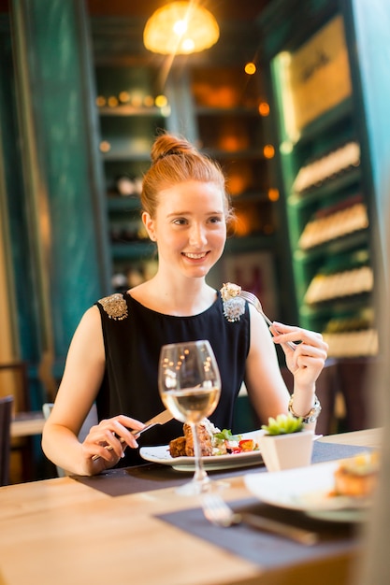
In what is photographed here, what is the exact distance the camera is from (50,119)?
493cm

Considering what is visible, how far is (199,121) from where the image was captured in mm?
6625

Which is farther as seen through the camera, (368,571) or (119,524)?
(119,524)

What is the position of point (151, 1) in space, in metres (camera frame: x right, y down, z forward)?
(-0.37, -2.43, 6.12)

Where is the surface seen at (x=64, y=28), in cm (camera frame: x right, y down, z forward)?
(-89, -180, 500)

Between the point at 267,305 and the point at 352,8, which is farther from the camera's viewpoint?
the point at 267,305

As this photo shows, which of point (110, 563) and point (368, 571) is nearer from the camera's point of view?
point (368, 571)

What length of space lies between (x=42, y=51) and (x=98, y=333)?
11.7 ft

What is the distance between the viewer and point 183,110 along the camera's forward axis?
6.29 metres

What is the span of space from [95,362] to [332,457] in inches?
30.9

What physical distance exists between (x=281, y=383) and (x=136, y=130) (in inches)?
187

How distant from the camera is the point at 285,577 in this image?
2.29 feet

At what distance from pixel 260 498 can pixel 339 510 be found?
0.14 metres

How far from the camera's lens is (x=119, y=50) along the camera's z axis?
593cm

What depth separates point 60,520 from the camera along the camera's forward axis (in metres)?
1.04

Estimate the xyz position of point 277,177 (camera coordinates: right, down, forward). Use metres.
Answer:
(0.69, -0.97, 6.18)

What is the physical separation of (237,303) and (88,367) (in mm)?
477

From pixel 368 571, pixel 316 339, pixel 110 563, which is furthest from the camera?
pixel 316 339

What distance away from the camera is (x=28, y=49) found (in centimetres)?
489

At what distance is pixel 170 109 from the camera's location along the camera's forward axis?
6250 millimetres

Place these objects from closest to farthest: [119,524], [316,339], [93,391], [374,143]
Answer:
1. [119,524]
2. [316,339]
3. [93,391]
4. [374,143]

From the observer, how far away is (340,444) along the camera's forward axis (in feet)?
4.77

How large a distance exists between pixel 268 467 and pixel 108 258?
161 inches
